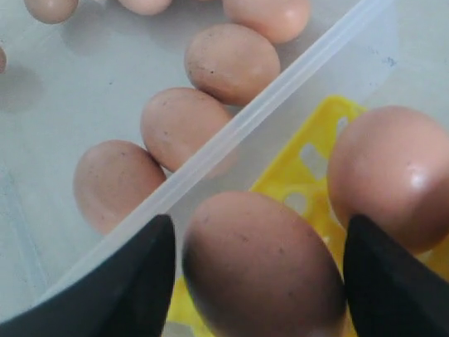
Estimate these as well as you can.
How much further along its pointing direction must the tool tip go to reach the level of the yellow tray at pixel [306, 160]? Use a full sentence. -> In the gripper's forward direction, the gap from the tips to the yellow tray at pixel [306, 160] measures 5.7 cm.
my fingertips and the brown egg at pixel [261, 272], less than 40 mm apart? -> yes
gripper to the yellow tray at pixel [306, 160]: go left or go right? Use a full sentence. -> In this image, the yellow tray at pixel [306, 160] sits on the gripper's right.
